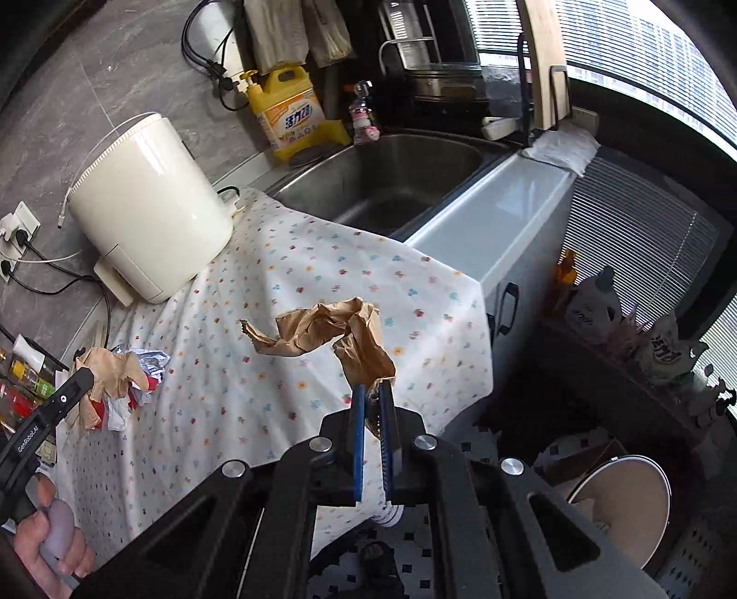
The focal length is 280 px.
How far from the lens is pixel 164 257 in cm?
32.7

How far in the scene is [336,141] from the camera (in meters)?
0.528

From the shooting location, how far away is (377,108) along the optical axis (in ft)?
1.600

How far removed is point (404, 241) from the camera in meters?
0.285

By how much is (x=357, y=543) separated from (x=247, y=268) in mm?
1066

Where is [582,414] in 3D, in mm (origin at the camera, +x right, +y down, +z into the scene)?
(853, 394, 838)

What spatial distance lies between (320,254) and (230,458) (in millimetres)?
225

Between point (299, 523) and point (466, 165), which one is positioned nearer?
point (299, 523)

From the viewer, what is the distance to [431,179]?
1.667ft

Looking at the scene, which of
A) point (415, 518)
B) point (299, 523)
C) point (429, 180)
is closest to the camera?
point (299, 523)

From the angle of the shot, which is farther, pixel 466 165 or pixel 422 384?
pixel 466 165

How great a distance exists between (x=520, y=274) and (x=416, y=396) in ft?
0.837

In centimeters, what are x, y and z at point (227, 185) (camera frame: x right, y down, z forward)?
(-32.2, -29.9, 54.2)

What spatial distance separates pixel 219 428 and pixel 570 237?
844 millimetres

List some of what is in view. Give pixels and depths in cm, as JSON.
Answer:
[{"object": "floral tablecloth", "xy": [277, 369], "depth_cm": 23.3}]

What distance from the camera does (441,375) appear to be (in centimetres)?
24.8

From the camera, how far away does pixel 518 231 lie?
0.258 meters

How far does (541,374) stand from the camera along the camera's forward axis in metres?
0.952
